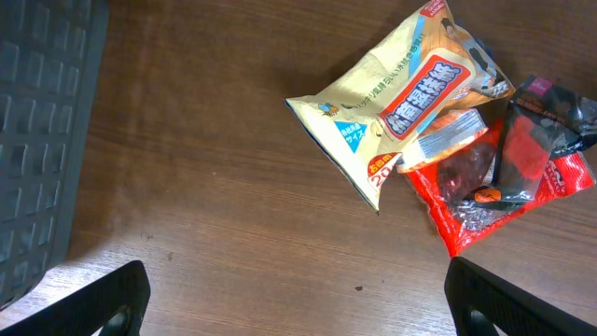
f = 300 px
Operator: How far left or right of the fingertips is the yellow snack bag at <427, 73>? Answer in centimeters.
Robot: 12.0 right
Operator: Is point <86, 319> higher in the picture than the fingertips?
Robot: no
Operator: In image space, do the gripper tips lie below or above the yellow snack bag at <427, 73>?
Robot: below
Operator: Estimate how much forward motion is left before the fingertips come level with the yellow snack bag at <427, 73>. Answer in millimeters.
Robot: 222
